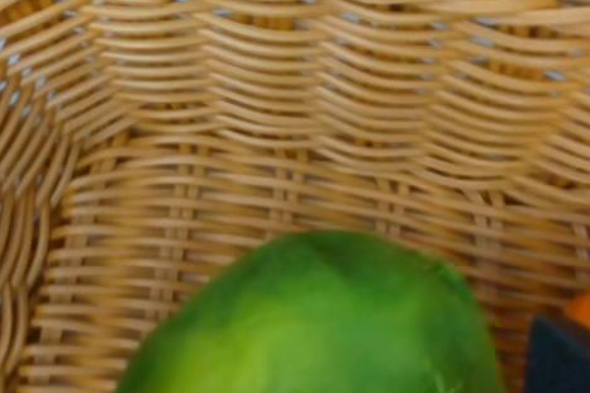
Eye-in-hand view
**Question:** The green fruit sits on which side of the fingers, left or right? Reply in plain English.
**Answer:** For alignment with the green fruit, the direction of travel is right.

